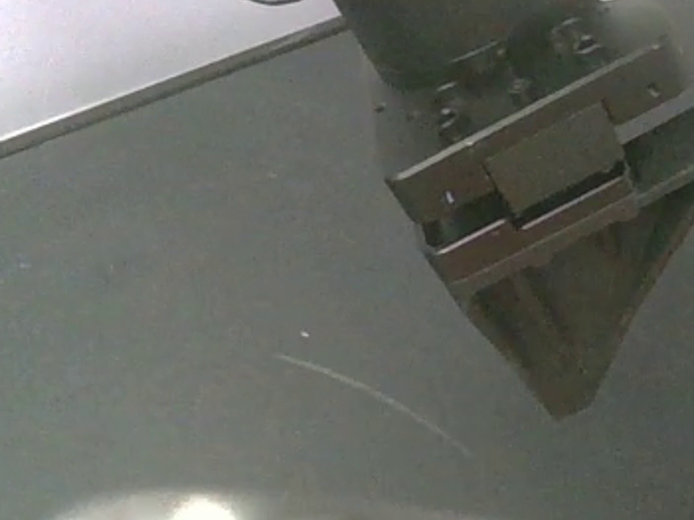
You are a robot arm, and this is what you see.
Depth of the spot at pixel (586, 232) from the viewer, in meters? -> 0.167 m
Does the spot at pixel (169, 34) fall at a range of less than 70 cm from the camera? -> yes
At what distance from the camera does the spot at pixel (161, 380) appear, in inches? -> 12.8 in
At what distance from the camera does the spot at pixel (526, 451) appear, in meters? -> 0.273 m
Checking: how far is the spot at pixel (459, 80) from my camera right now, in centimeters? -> 17.2 cm
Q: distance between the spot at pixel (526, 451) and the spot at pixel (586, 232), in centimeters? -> 12.6 cm
